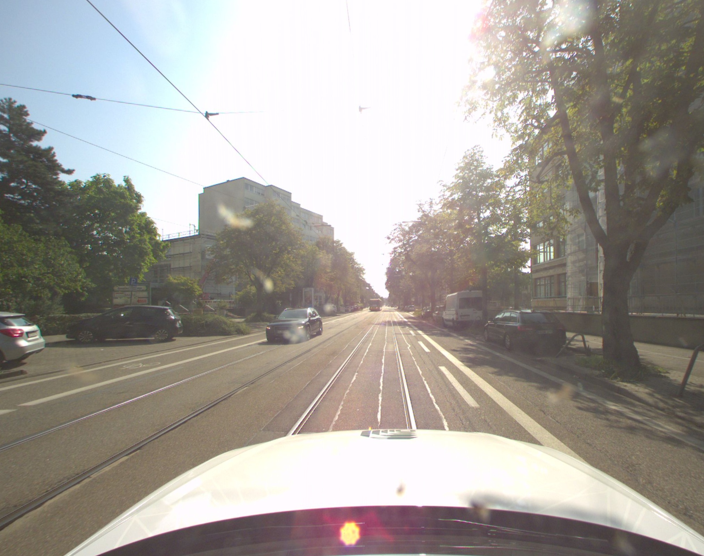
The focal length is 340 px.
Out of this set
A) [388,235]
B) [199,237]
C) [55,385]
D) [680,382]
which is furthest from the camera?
[199,237]

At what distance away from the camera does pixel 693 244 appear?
18352 mm

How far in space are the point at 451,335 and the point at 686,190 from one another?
12.2 m

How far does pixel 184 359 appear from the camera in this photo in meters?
10.3

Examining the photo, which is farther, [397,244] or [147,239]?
[397,244]

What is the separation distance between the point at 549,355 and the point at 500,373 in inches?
119

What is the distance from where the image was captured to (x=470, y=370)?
7.29 meters

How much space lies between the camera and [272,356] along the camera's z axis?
10251 millimetres

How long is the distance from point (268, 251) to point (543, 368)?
24.7 metres

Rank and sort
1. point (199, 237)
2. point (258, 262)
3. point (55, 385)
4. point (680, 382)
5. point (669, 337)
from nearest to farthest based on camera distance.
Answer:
point (680, 382), point (55, 385), point (669, 337), point (258, 262), point (199, 237)

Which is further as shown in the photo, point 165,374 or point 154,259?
point 154,259

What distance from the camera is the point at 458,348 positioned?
449 inches

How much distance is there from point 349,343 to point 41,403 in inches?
351

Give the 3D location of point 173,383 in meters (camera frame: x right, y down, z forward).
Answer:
(-3.48, 2.08, 6.88)

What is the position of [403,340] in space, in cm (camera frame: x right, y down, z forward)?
(229, 266, 1415)

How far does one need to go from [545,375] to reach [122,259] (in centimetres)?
3197

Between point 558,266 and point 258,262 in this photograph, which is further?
point 558,266

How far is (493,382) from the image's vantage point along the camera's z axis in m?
6.21

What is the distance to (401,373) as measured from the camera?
7.33 meters

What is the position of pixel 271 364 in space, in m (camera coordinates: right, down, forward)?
(-2.08, 2.27, 8.95)

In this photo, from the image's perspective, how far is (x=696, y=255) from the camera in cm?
1659

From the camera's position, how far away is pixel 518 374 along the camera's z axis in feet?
23.0

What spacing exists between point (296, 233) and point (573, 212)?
25494 mm
